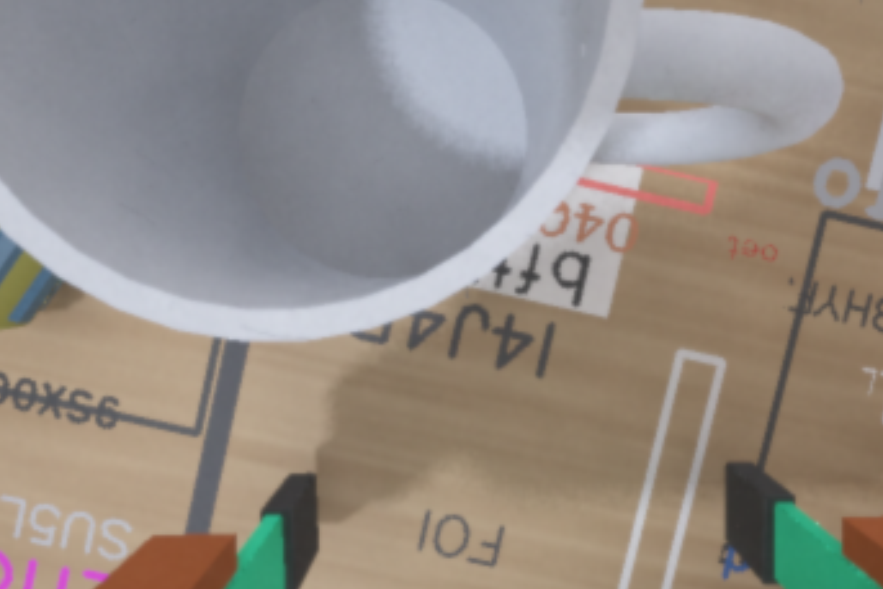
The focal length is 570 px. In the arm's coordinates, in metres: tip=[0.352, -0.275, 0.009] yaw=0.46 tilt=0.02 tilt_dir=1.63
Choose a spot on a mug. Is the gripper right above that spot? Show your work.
Mug: at (299, 50)
Spot straight below the gripper: (517, 489)
Error right in the image: about -0.046 m
Error up in the image: about 0.103 m
Image right, in the arm's axes = (cos(yaw), sin(yaw)) = (cos(0.46), sin(0.46)) = (0.896, 0.444)
Image up, in the arm's axes = (-sin(yaw), cos(yaw)) = (-0.444, 0.896)
Move = error right * image right + error up * image up = -0.046 * (0.896, 0.444) + 0.103 * (-0.444, 0.896) = (-0.087, 0.072) m
Target = tip + move = (0.352, -0.275) + (-0.087, 0.072) = (0.265, -0.203) m
Distance to move = sqrt((-0.087)^2 + 0.072^2) = 0.113 m
Lined up (within 0.02 m)? 0.113 >= 0.02, so no
